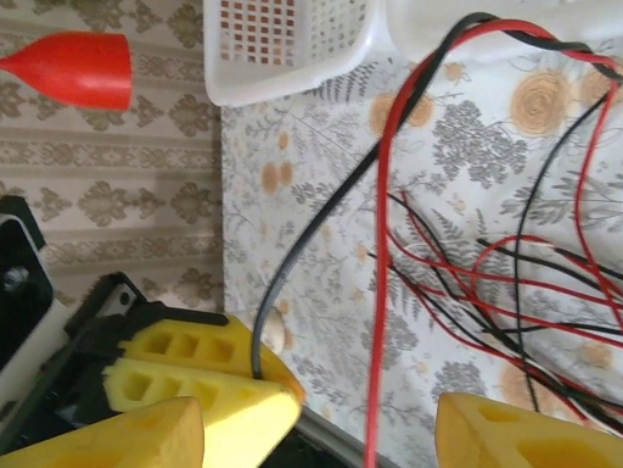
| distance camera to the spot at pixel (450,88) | 37 centimetres |
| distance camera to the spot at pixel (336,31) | 47 centimetres |
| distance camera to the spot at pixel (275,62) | 51 centimetres |
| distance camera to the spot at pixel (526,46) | 20 centimetres |
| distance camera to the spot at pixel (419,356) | 41 centimetres |
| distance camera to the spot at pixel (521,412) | 8 centimetres |
